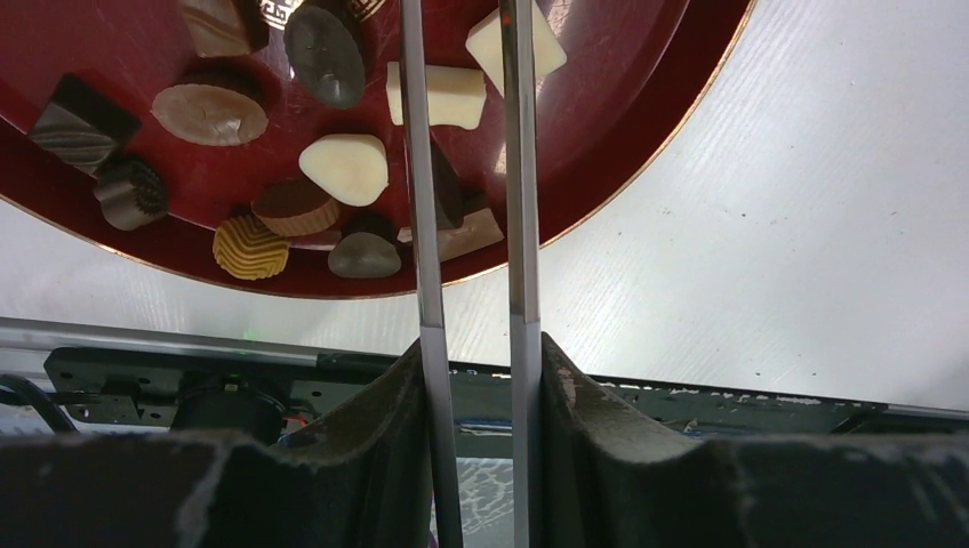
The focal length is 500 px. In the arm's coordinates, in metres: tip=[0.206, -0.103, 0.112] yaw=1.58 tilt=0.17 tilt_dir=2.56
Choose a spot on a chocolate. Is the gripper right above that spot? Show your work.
Chocolate: at (82, 130)
Spot straight below the gripper: (465, 168)
Offset right in the image ≈ -0.140 m
Offset up in the image ≈ 0.033 m
Image right, in the arm's axes = (cos(yaw), sin(yaw)) = (cos(1.58), sin(1.58)) = (-0.009, 1.000)
Image up, in the arm's axes = (-sin(yaw), cos(yaw)) = (-1.000, -0.009)
Move = offset right × image right + offset up × image up = -0.140 × (-0.009, 1.000) + 0.033 × (-1.000, -0.009) = (-0.032, -0.140) m
Goal = tip + move = (0.206, -0.103) + (-0.032, -0.140) = (0.174, -0.243) m
Length of the move = √((-0.032)² + (-0.140)²) = 0.144 m
Lined up (within 0.02 m)? 0.144 ≥ 0.02, so no
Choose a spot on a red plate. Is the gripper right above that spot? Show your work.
Red plate: at (617, 99)
Spot straight below the gripper: (465, 168)
Offset right in the image ≈ 0.064 m
Offset up in the image ≈ 0.029 m
Image right, in the arm's axes = (cos(yaw), sin(yaw)) = (cos(1.58), sin(1.58)) = (-0.009, 1.000)
Image up, in the arm's axes = (-sin(yaw), cos(yaw)) = (-1.000, -0.009)
Move = offset right × image right + offset up × image up = 0.064 × (-0.009, 1.000) + 0.029 × (-1.000, -0.009) = (-0.030, 0.064) m
Goal = tip + move = (0.206, -0.103) + (-0.030, 0.064) = (0.176, -0.039) m
Length of the move = √((-0.030)² + 0.064²) = 0.071 m
Lined up (within 0.02 m)? 0.071 ≥ 0.02, so no
